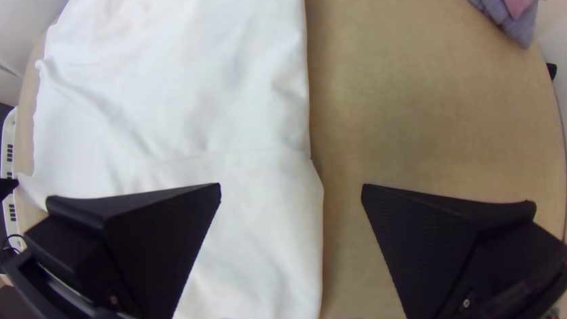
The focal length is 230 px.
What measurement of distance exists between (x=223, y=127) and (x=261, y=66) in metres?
0.057

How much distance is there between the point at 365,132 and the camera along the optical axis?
162 millimetres

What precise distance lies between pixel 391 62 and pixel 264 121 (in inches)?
4.37

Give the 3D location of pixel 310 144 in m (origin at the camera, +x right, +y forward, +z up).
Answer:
(0.020, 0.170, 0.011)

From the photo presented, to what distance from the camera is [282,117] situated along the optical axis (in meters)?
0.165

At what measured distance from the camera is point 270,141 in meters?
0.172

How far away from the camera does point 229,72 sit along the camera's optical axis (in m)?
0.184

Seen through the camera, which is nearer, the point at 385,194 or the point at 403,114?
the point at 385,194

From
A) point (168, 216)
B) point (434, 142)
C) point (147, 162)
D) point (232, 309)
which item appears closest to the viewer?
point (168, 216)

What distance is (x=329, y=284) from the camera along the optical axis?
162 mm

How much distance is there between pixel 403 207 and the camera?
0.074 metres

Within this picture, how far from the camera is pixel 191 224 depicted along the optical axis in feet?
0.270

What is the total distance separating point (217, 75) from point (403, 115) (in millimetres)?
155

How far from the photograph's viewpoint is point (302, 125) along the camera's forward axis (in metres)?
0.166

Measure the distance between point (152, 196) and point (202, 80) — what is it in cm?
14.9

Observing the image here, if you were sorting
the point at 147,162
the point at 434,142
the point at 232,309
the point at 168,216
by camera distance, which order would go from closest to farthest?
the point at 168,216, the point at 434,142, the point at 232,309, the point at 147,162

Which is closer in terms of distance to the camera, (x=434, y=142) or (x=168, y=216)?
(x=168, y=216)

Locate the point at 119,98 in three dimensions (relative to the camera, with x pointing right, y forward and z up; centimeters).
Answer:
(-18.8, 21.2, 6.3)

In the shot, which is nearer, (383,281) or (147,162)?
(383,281)

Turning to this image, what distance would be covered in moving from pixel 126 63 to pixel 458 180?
35.5 cm

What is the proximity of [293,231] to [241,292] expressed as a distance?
0.232 ft

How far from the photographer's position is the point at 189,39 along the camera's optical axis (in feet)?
0.643

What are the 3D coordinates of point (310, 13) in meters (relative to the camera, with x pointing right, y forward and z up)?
(0.023, 0.173, 0.127)
